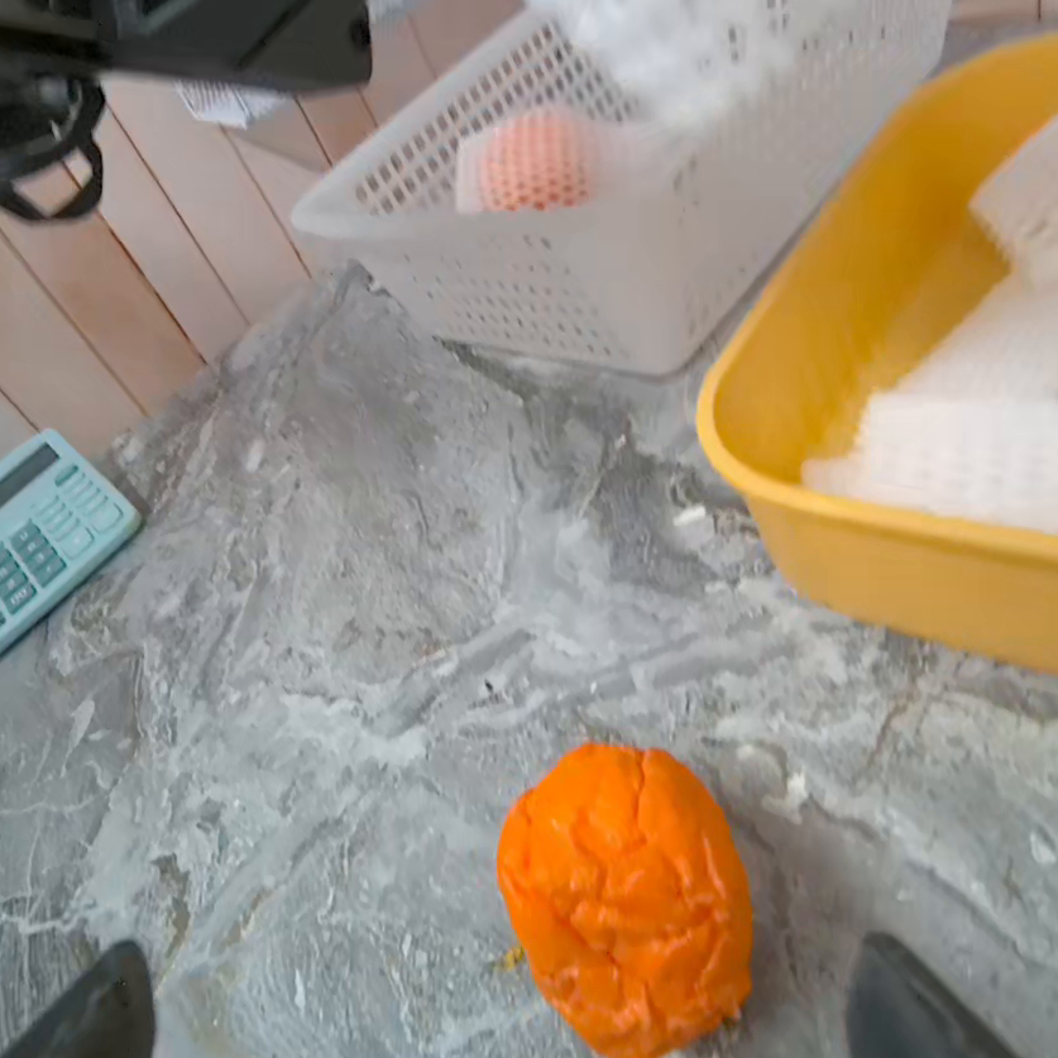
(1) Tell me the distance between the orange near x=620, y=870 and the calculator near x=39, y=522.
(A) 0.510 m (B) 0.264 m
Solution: A
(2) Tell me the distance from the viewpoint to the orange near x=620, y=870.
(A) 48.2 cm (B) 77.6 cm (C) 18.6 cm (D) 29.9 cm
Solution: C
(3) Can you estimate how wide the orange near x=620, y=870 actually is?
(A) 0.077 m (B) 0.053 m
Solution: B
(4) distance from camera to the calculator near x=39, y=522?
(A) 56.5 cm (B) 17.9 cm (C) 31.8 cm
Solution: A
